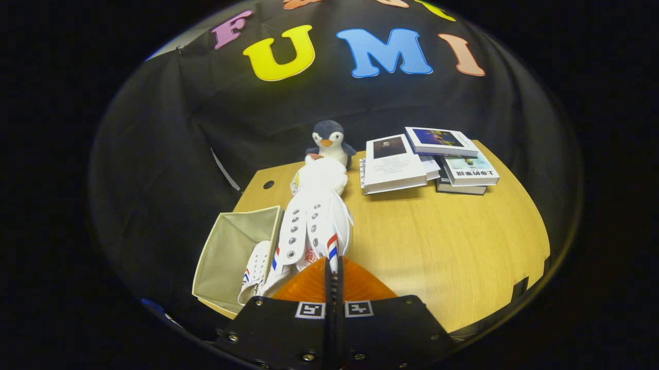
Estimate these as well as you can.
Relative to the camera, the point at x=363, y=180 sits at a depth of 52.8 centimetres.
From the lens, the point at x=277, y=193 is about 67.3 centimetres away.
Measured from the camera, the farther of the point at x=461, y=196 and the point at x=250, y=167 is the point at x=250, y=167.
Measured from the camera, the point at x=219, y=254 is 32.2 centimetres away.
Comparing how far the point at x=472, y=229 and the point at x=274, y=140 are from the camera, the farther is the point at x=274, y=140.
